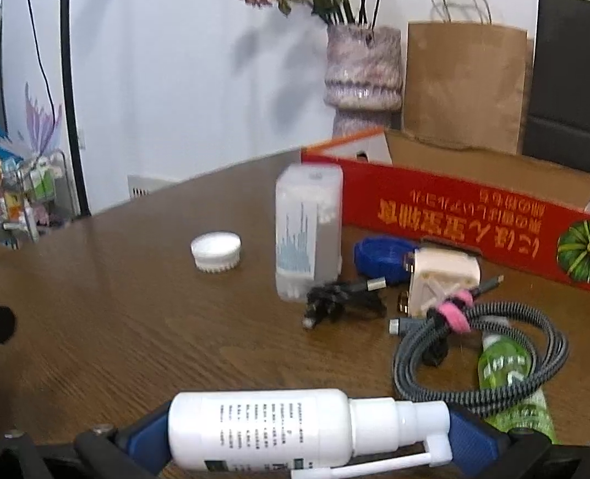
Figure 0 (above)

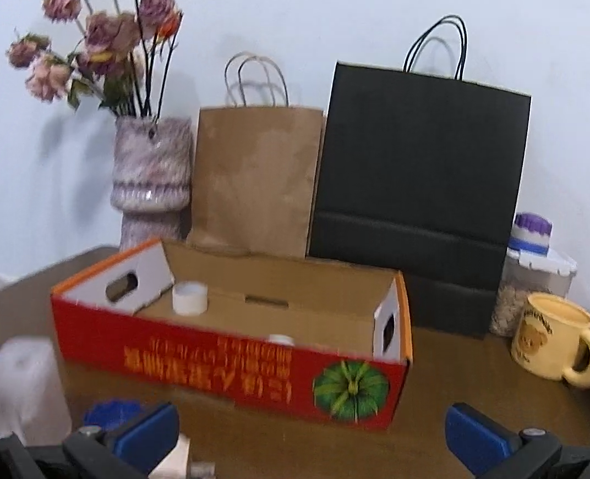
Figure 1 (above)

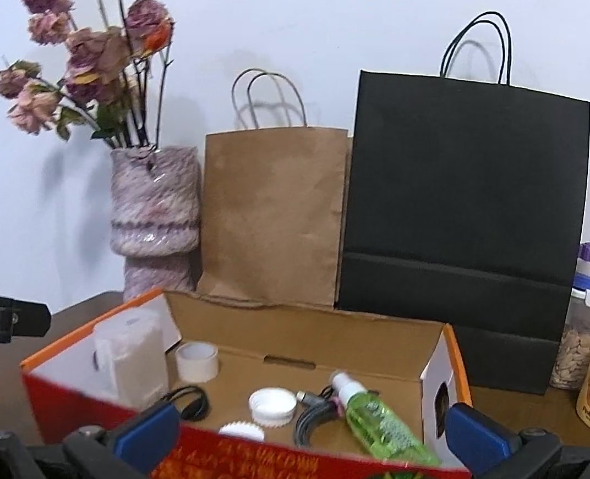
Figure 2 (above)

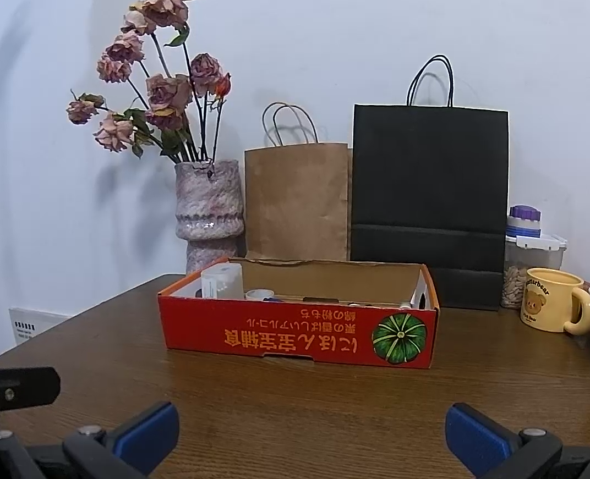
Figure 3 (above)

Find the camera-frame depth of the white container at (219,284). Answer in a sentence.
The depth of the white container at (219,284) is 528mm.
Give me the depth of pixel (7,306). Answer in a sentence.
Measured from the camera, pixel (7,306) is 1193mm away.
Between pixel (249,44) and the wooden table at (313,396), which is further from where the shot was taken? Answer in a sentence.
Seen from the camera, of the wooden table at (313,396) and pixel (249,44) the further one is pixel (249,44).
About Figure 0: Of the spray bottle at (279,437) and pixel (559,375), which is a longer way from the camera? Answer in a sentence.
Of the spray bottle at (279,437) and pixel (559,375), the one farther from the camera is pixel (559,375).
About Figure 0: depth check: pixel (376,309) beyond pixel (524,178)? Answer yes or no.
No
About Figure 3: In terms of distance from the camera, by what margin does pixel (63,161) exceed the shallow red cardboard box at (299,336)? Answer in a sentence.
Depth-wise, pixel (63,161) exceeds the shallow red cardboard box at (299,336) by 551mm.
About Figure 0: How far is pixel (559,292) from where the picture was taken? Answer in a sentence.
By my estimate, pixel (559,292) is 291mm from the camera.
